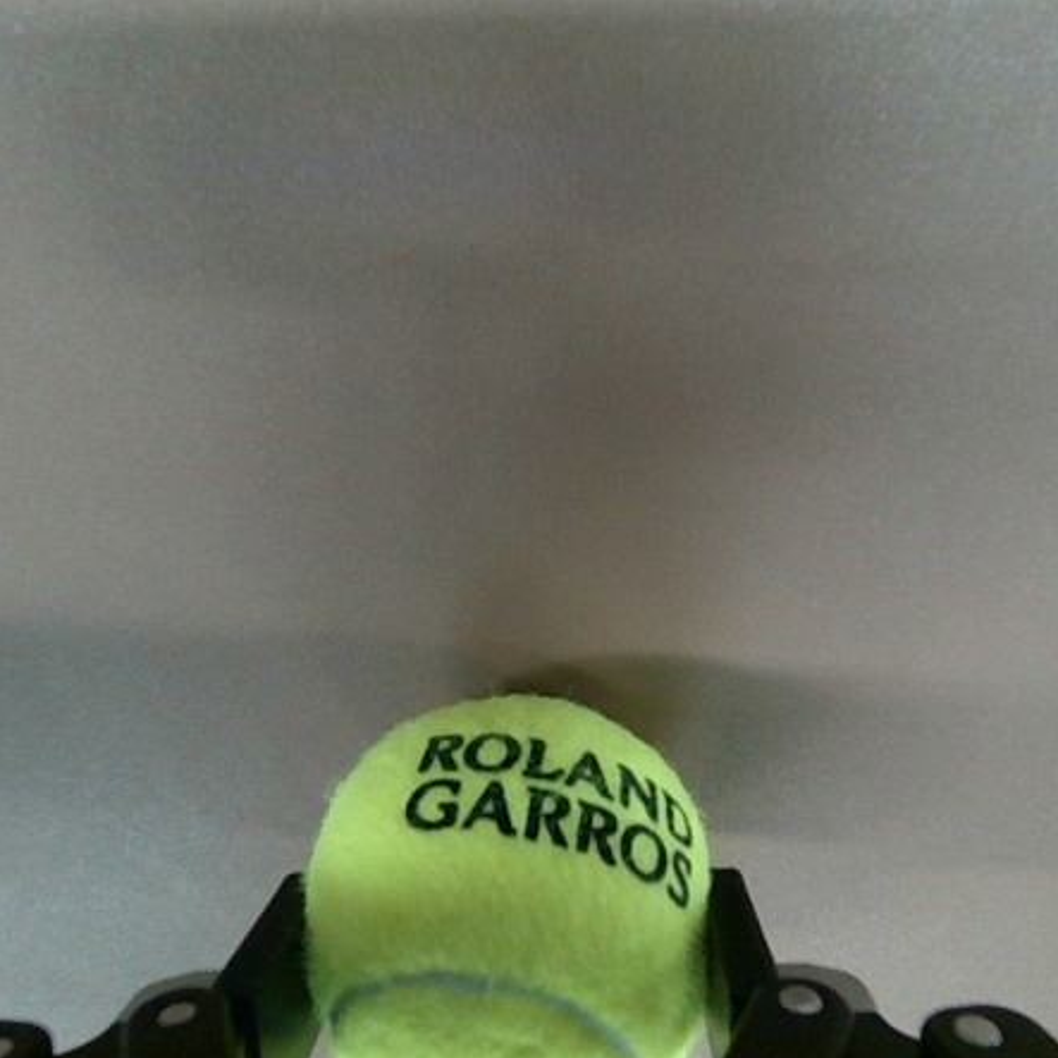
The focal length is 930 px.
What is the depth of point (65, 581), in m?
0.165
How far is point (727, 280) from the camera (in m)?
0.126
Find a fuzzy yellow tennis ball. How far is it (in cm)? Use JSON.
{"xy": [507, 880], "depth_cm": 11.7}
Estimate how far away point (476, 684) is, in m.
0.165
